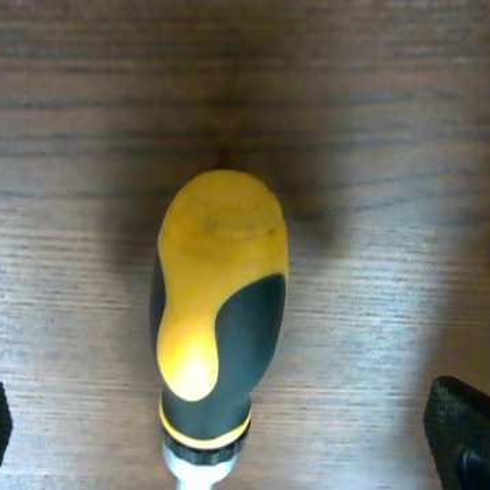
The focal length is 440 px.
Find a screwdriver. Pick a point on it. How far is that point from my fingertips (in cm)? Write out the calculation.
Where the fingertips would meet: pixel (216, 402), depth ~ 9.5 cm
Screwdriver: pixel (221, 274), depth ~ 8.1 cm
Forward = object depth - fingertip depth = 8.1 - 9.5 = -1.4 cm
Right of the fingertips ~ 0.1 cm
Down from the fingertips ~ -2.9 cm
Distance = sqrt(forward**2 + right**2 + down**2) = sqrt((-1.4)**2 + 0.1**2 + (-2.9)**2) = 3.2 cm
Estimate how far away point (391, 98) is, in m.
0.097
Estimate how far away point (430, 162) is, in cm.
10.3
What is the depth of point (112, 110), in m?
0.098
